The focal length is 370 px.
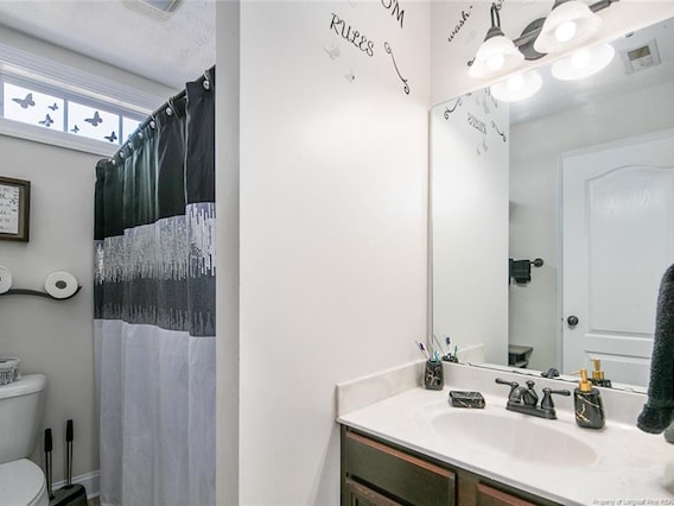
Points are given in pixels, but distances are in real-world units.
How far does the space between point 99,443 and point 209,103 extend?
2046 millimetres

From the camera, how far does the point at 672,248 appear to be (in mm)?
1058

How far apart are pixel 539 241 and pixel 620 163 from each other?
34 cm

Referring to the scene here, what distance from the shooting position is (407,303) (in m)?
1.43

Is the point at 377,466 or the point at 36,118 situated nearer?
the point at 377,466

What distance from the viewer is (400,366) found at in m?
1.37

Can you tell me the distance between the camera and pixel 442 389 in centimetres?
140

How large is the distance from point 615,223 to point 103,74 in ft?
8.77

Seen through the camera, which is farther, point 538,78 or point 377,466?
point 538,78

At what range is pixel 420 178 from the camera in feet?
4.96

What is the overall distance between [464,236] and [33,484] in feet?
6.39

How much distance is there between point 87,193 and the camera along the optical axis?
2160 mm

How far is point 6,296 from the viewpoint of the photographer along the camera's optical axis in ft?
6.14

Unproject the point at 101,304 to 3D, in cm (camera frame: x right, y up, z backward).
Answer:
(-130, -28, -205)

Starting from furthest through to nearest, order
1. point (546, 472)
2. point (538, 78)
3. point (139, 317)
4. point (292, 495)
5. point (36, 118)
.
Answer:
point (36, 118) > point (139, 317) > point (538, 78) > point (292, 495) > point (546, 472)

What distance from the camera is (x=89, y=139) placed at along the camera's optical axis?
7.11 ft

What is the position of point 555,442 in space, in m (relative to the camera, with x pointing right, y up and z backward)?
(0.62, -0.53, -1.04)

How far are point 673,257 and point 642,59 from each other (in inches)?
23.6

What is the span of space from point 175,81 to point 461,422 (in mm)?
2509

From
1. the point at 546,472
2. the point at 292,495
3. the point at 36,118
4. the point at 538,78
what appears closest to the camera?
the point at 546,472

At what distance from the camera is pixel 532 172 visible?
1.36 m

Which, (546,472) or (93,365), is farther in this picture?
(93,365)

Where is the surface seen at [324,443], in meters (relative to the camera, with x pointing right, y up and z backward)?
(-0.04, -0.57, -1.11)
